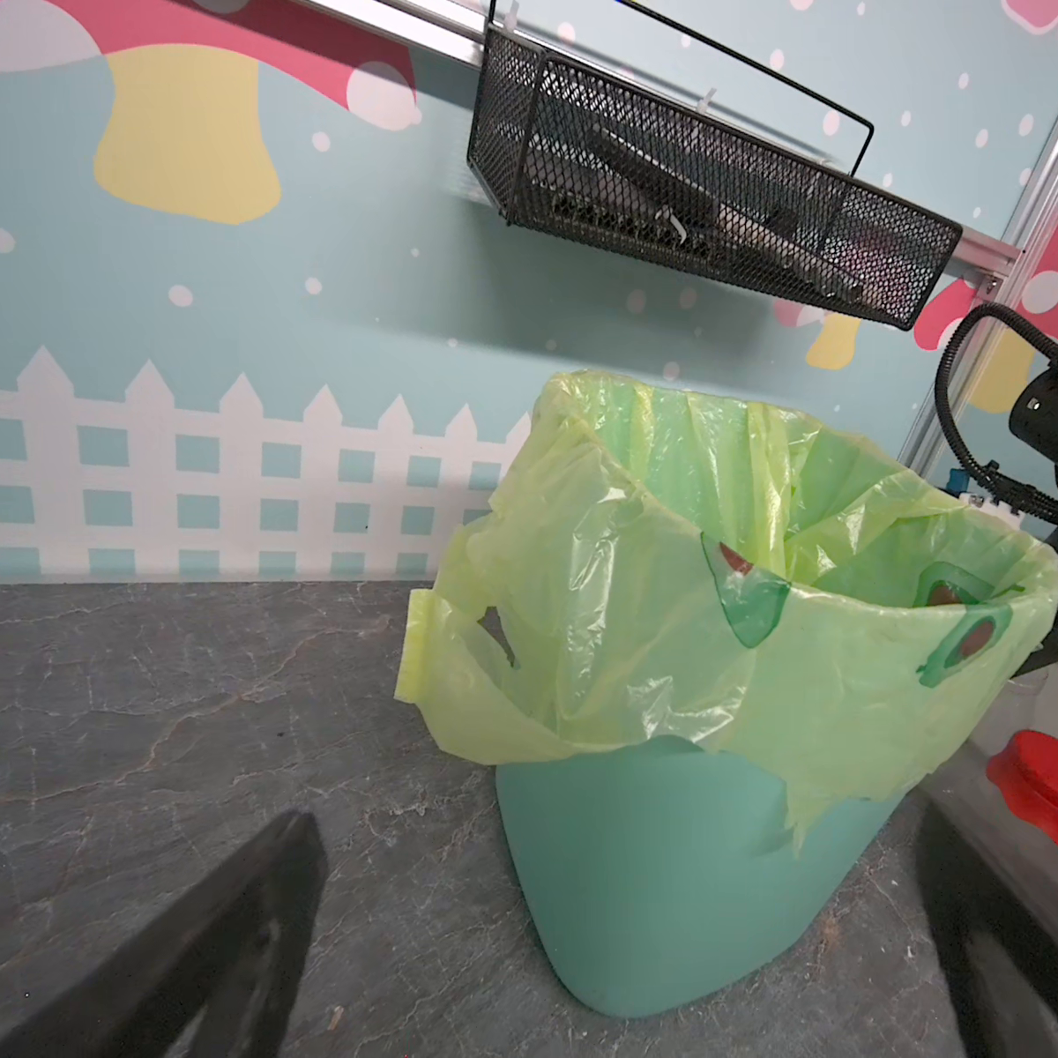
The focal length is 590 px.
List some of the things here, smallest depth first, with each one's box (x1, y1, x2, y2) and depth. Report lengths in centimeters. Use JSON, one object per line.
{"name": "green trash can", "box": [497, 736, 899, 1017], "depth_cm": 24.6}
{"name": "black mesh basket", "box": [467, 5, 962, 329], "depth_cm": 33.3}

